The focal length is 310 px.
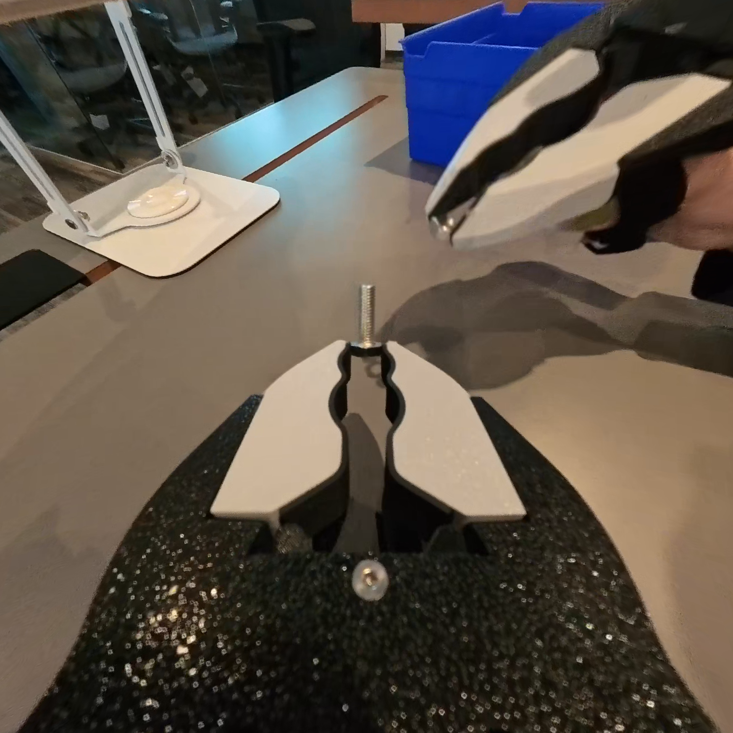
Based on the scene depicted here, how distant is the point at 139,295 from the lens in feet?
0.850

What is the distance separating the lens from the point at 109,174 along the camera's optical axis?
2040mm

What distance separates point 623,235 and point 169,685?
19.8cm

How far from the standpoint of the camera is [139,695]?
0.039 metres

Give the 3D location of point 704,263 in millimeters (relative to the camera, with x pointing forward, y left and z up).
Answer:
(174, -191, 58)

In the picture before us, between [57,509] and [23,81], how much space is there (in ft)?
12.848

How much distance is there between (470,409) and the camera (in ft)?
0.298

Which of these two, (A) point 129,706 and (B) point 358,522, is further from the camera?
(B) point 358,522

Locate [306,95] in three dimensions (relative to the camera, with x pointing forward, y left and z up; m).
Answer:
(0.560, 0.109, 0.494)

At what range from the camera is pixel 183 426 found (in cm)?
18.5

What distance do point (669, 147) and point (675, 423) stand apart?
0.142 meters

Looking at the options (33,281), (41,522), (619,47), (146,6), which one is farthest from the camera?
(146,6)

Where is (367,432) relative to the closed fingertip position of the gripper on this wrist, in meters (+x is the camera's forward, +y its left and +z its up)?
(0.032, 0.000, -0.047)

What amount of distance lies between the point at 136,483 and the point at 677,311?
0.359m

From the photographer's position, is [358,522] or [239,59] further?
[239,59]

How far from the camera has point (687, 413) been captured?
0.560ft

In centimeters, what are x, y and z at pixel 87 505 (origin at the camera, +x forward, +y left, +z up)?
(16.1, 14.6, -7.3)

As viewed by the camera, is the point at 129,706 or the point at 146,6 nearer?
the point at 129,706

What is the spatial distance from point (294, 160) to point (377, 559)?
0.467 metres

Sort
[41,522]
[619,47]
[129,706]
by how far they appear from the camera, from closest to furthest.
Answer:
1. [129,706]
2. [619,47]
3. [41,522]

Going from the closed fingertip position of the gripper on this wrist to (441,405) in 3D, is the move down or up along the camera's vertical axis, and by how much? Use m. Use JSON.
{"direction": "down", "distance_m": 0.021}

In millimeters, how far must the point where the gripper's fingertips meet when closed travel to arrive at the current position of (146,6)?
3822

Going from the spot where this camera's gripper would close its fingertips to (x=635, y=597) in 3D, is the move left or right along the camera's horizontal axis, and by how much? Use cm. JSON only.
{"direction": "right", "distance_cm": 4.5}

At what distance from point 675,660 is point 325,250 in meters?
0.312

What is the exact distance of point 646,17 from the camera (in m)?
0.119

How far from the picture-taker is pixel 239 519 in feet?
0.205

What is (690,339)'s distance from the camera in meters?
0.199
